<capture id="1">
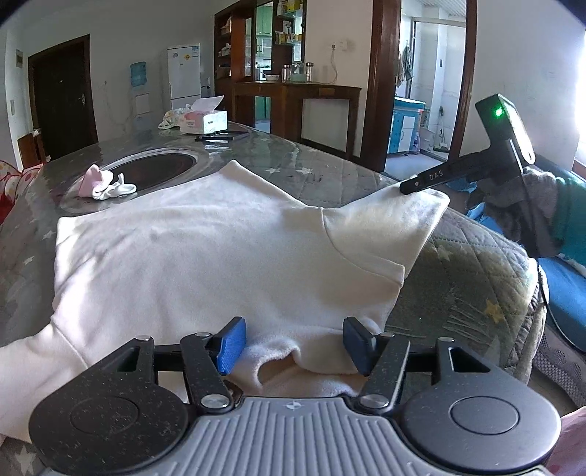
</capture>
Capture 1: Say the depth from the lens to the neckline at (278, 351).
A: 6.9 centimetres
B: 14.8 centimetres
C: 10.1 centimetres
B
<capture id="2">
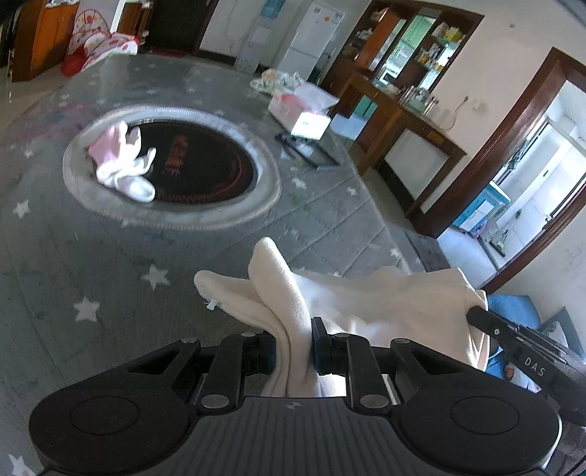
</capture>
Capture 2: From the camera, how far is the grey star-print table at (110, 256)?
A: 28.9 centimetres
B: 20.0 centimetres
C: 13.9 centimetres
B
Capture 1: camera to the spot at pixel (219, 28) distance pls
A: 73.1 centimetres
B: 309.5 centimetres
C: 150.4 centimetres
B
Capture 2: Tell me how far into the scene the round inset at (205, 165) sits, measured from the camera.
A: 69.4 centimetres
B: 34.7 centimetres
B
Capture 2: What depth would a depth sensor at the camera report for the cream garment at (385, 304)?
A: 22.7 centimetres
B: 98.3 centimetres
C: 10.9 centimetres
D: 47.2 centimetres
A
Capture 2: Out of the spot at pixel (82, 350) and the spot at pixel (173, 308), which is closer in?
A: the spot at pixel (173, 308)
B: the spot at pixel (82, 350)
B
